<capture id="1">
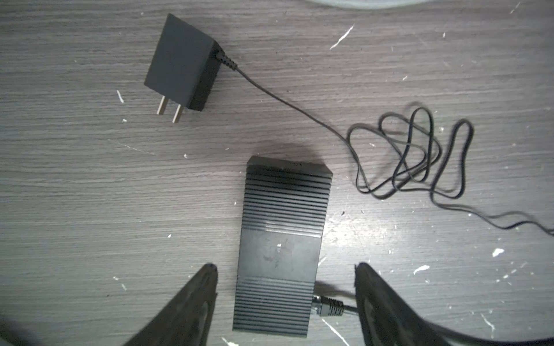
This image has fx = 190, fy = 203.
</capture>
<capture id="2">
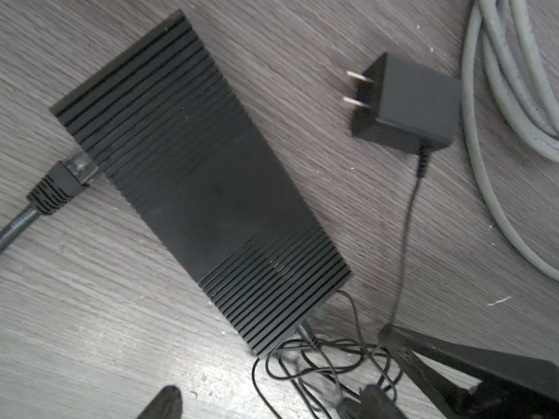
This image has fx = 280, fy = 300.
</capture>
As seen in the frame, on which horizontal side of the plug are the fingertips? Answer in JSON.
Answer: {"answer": "left"}
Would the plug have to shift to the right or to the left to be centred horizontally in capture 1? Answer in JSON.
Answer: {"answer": "right"}
